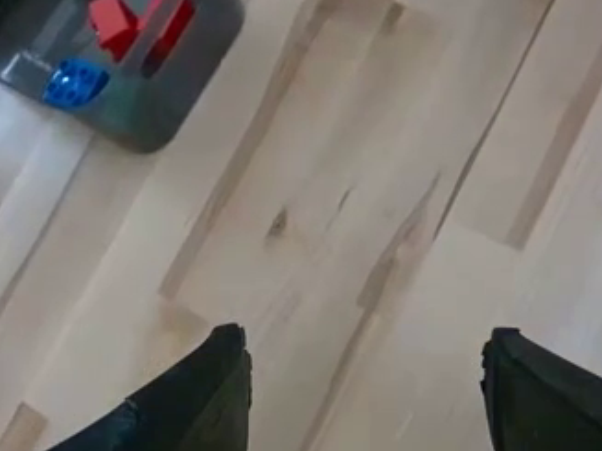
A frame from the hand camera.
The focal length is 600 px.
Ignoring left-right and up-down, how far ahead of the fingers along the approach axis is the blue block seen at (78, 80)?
Something like 28.9 cm.

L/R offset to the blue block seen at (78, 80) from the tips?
Just about 15.9 cm to the left.

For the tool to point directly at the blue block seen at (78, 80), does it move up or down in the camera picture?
Up, in the image.

